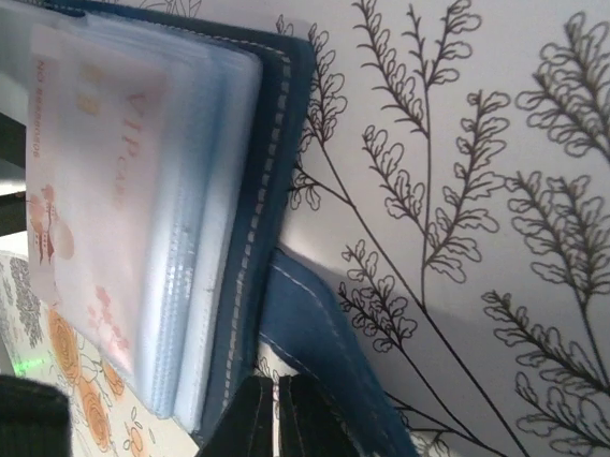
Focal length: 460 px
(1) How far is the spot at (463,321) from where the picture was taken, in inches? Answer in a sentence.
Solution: The estimated depth of the spot at (463,321) from the camera is 2.7 in.
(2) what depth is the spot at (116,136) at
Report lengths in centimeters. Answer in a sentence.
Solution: The z-distance from the camera to the spot at (116,136) is 10.6 cm.
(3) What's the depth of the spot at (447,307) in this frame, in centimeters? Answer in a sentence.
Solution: From the lens, the spot at (447,307) is about 7.0 cm away.
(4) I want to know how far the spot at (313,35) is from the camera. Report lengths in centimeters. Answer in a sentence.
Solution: The spot at (313,35) sits 8.1 cm from the camera.
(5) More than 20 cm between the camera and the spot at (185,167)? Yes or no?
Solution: no
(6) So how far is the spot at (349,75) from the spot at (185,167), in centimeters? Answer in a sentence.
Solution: The distance of the spot at (349,75) from the spot at (185,167) is about 3.8 cm.
